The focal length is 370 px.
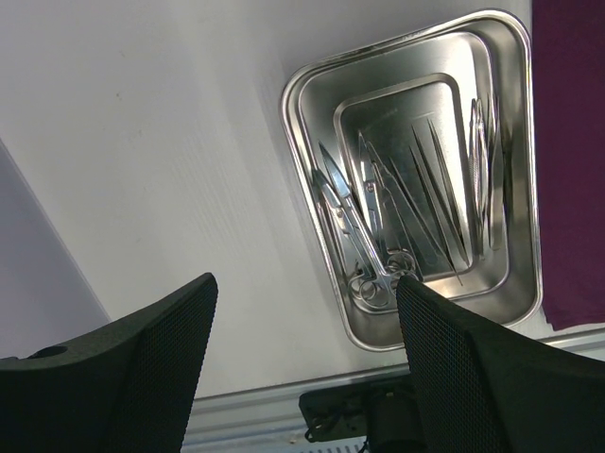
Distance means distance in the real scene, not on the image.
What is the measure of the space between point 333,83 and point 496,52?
4.53 inches

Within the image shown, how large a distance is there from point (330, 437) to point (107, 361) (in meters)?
0.414

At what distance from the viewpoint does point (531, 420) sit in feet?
0.196

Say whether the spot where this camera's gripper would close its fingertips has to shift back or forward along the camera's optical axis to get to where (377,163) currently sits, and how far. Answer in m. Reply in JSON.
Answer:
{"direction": "forward", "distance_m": 0.146}

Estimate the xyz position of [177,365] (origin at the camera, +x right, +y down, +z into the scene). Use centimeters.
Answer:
(-3.7, 3.9, 10.4)

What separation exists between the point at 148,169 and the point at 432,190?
0.238 metres

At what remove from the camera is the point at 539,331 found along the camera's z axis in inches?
13.98

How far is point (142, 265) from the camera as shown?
0.352 meters

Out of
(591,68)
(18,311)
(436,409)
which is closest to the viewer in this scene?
(436,409)

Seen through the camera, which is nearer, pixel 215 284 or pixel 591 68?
pixel 215 284

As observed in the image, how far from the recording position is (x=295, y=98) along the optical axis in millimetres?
279

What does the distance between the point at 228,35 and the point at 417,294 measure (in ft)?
0.781

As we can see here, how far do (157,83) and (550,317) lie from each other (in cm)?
40.1

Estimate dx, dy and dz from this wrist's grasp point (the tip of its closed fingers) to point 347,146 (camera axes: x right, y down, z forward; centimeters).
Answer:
(3.2, -8.6, 14.3)

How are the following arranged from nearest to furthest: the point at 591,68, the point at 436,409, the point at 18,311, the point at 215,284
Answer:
the point at 436,409 < the point at 215,284 < the point at 591,68 < the point at 18,311

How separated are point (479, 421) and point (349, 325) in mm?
240

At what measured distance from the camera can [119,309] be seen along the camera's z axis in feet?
1.232

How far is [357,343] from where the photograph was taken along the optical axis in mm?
318

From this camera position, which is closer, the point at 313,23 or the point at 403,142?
the point at 313,23

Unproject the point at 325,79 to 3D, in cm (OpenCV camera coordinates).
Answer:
(1.2, -11.1, 27.3)

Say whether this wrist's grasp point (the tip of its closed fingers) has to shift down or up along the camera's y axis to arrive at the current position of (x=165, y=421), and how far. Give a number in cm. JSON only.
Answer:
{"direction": "down", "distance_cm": 3.0}

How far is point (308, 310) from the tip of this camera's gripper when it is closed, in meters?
0.220

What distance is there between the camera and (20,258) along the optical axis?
35.7 cm

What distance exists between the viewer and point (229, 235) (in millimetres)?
333

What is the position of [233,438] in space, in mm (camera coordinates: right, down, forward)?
(-90, 250, 437)

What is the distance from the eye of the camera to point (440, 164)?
29.3 cm
